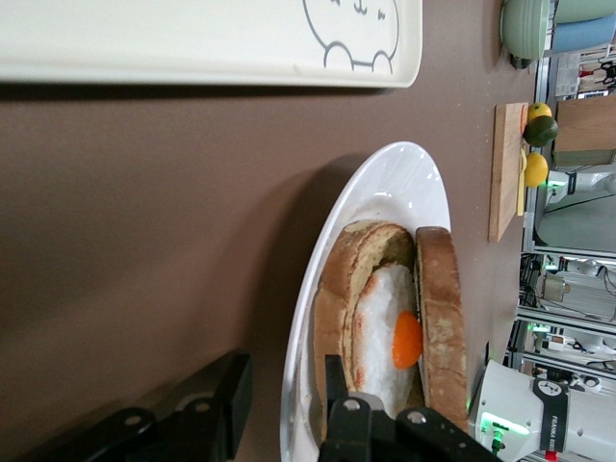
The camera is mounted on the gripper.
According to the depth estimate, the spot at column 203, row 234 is 13.5 cm from the camera.
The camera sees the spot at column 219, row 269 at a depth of 14.3 cm.
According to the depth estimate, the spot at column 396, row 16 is 25.0 cm from the camera.
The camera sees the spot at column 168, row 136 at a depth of 12.0 cm.
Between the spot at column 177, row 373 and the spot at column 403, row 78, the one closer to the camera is the spot at column 177, row 373.
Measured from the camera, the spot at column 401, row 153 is 20.4 cm away.
